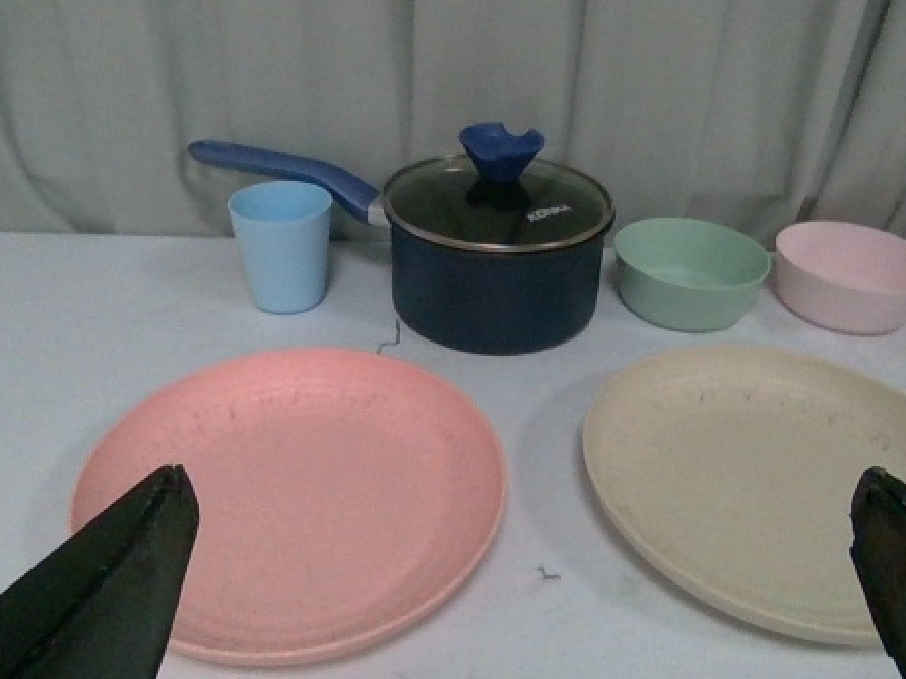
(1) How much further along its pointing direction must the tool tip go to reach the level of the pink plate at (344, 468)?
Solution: It's 28.3 cm.
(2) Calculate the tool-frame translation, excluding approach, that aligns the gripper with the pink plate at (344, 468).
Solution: To line the gripper up with the pink plate at (344, 468) in its own frame, it should move 5.9 cm to the left and 24.9 cm down.
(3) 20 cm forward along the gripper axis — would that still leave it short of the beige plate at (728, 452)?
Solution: yes
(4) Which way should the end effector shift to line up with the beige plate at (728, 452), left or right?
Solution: My answer: right.
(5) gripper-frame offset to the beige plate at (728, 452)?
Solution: Go 17.0 cm to the right, 25.2 cm down and 29.9 cm forward.
